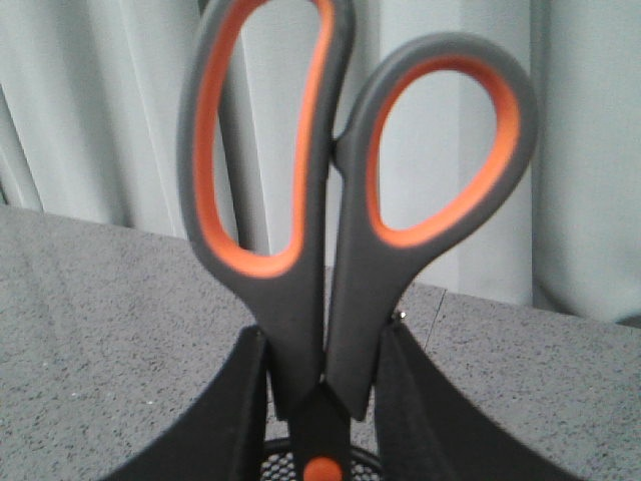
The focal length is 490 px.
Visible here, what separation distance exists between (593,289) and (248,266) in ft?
1.350

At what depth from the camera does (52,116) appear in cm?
52.7

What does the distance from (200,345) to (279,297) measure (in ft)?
0.953

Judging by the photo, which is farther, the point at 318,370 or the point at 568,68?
the point at 568,68

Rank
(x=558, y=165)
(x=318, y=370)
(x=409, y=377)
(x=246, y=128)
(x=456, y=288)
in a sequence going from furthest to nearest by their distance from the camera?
(x=246, y=128) > (x=456, y=288) > (x=558, y=165) > (x=318, y=370) > (x=409, y=377)

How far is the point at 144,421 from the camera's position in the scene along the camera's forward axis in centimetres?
30.8

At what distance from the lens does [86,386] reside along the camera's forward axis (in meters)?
0.337

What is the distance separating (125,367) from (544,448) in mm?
279

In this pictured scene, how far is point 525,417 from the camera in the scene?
307 millimetres

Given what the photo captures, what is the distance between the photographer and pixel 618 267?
0.411 metres

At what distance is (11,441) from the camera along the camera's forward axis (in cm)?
29.5

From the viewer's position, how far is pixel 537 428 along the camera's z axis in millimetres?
299

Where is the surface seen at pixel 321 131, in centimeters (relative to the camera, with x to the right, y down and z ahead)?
(-0.1, -2.0, 9.9)

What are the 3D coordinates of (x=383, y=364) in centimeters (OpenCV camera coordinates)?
(1.2, 2.6, 9.7)

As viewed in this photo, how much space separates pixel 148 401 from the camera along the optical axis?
1.064ft

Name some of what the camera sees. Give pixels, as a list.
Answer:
- scissors (331, 250)

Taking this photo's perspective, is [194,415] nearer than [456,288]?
Yes

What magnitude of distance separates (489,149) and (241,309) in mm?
238
